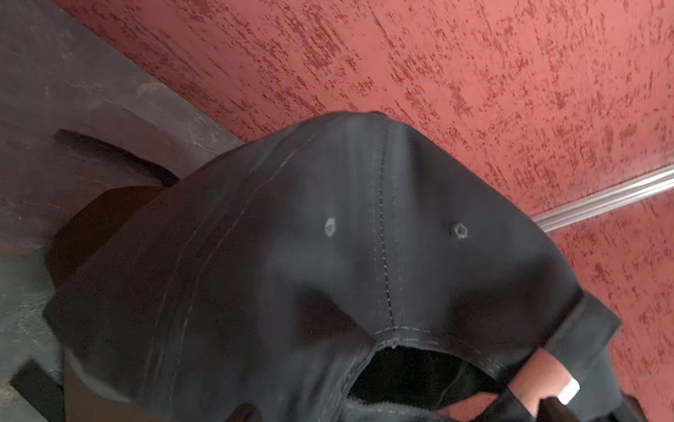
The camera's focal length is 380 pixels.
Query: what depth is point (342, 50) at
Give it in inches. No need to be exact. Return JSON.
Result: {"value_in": 20}
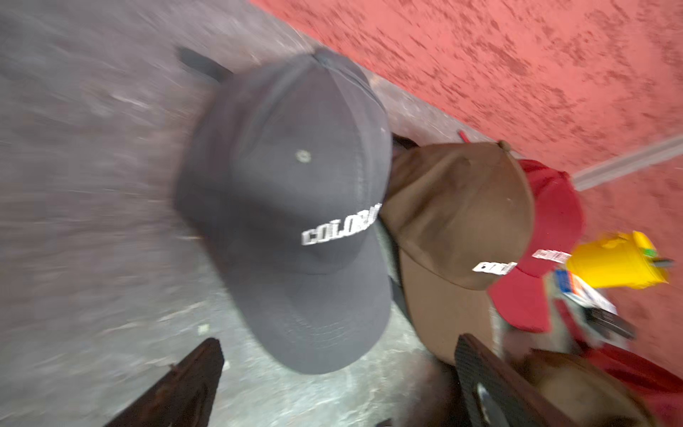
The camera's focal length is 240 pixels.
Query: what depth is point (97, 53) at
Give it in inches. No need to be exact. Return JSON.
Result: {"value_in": 8}
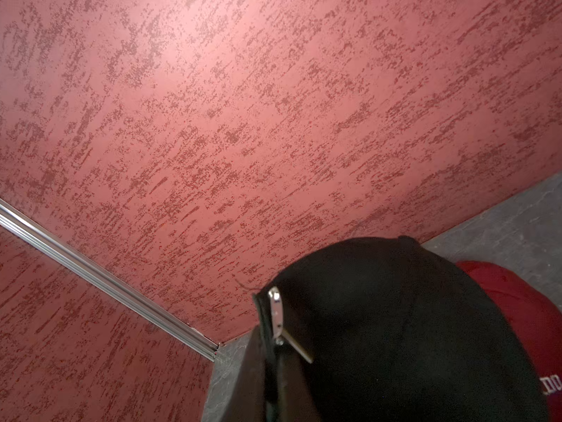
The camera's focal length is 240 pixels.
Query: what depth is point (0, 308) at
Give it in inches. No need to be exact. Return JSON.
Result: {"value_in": 19}
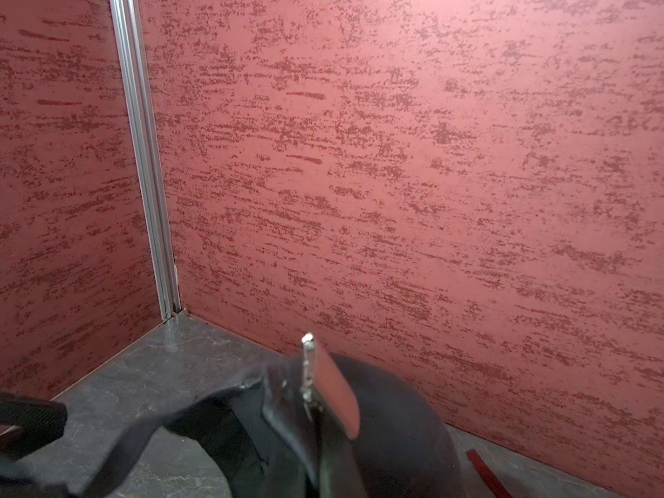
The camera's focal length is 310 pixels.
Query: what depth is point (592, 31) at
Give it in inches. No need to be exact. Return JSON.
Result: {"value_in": 12}
